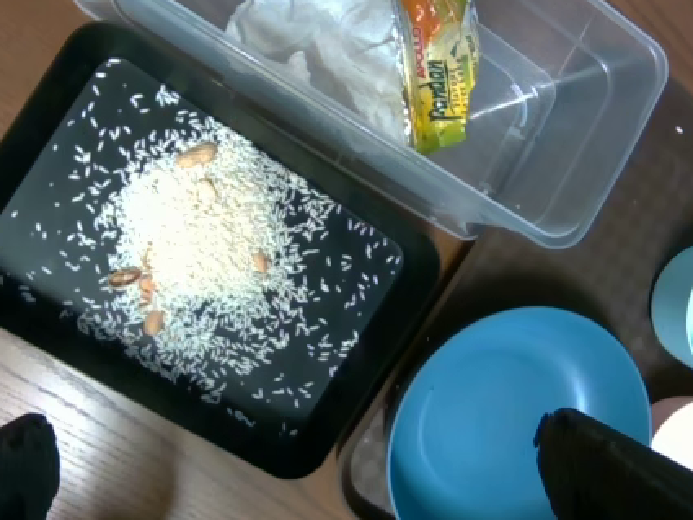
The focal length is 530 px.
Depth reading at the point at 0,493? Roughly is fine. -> Approximately 7cm.
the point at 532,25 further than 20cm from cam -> Yep.
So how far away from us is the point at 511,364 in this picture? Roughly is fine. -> Approximately 42cm.
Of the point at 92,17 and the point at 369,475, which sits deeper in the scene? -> The point at 369,475.
